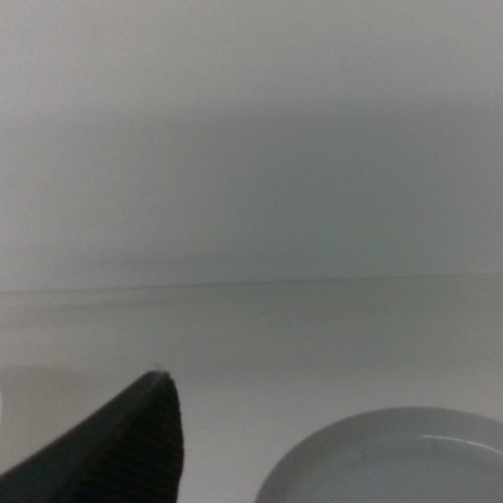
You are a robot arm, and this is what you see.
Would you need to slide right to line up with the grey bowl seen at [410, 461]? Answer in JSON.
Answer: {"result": true}
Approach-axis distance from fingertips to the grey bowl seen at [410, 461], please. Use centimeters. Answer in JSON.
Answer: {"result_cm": 22.4}
